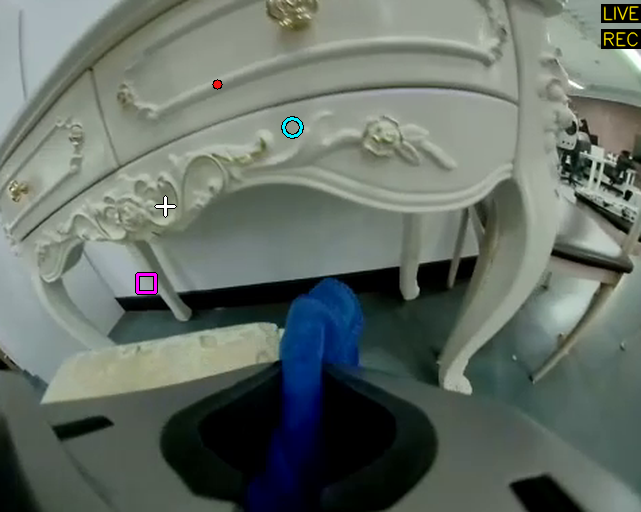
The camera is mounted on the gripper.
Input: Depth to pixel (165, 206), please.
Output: approx. 0.164 m
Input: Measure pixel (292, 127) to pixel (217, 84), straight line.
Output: approx. 0.067 m
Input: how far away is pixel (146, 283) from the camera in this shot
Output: approx. 0.768 m
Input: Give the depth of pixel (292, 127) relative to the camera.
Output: approx. 0.131 m
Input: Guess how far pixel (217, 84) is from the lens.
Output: approx. 0.114 m
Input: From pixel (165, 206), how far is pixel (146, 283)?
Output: approx. 0.921 m
